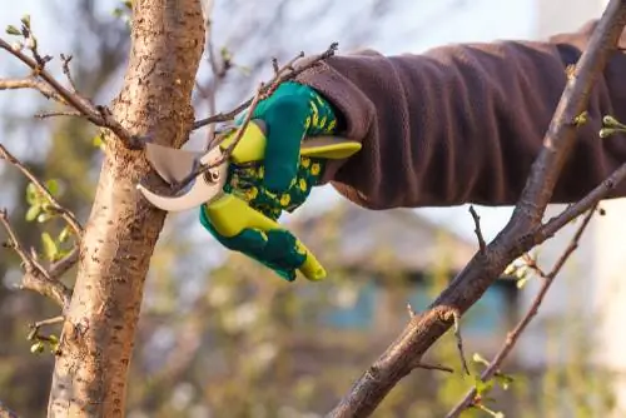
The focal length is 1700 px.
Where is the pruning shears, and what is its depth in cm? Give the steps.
Position in the image: (217, 178)
Endpoints: (139, 183), (357, 150)
Size in pixels = √((357 - 139)² + (183 - 150)²) = 220 px
Actual size ≈ 19.7 cm
Depth = focal length × actual size / size in pixels = 1700 × 19.7 / 220 = 152.2 cm
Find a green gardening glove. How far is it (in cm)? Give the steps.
Position in the image: (278, 174)
Endpoints: (256, 259), (301, 84)
Size in pixels = √((301 - 256)² + (259 - 84)²) = 181 px
Actual size ≈ 16.6 cm
Depth = focal length × actual size / size in pixels = 1700 × 16.6 / 181 = 155.9 cm
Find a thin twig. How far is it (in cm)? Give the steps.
Position in the image: (267, 88)
Endpoints: (193, 128), (337, 45)
Size in pixels = √((337 - 193)² + (128 - 45)²) = 166 px
Actual size ≈ 15.3 cm
Depth = focal length × actual size / size in pixels = 1700 × 15.3 / 166 = 156.7 cm
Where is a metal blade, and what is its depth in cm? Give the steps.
Position in the image: (194, 188)
Endpoints: (154, 205), (227, 170)
Size in pixels = √((227 - 154)² + (205 - 170)²) = 81 px
Actual size ≈ 7.1 cm
Depth = focal length × actual size / size in pixels = 1700 × 7.1 / 81 = 149.0 cm
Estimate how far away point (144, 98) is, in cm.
157.6
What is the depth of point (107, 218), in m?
1.570
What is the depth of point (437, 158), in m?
1.834
